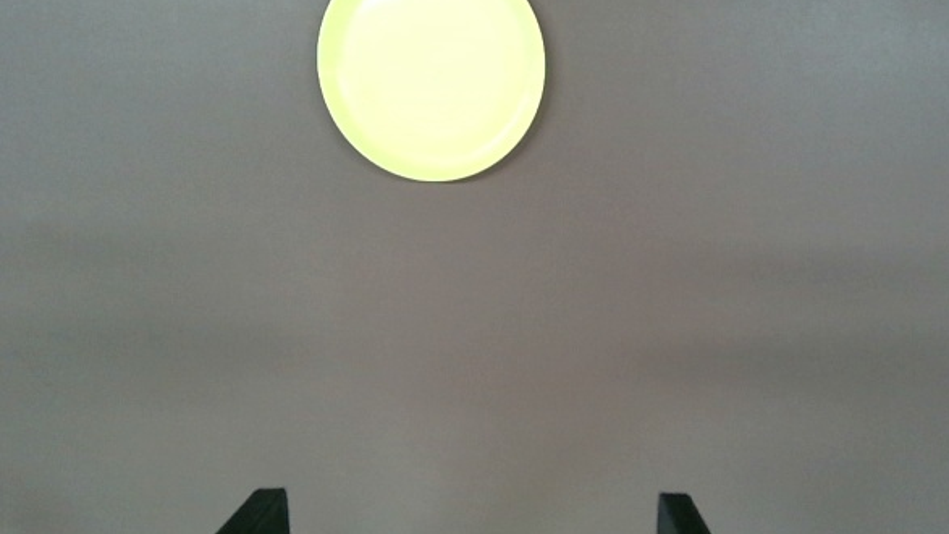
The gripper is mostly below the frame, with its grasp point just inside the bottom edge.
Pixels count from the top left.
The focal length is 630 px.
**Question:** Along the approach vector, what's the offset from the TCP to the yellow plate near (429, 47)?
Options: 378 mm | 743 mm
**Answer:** 378 mm

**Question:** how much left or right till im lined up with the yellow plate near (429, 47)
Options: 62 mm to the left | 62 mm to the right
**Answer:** 62 mm to the left

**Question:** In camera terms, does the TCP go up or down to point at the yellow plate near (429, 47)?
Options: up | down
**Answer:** up

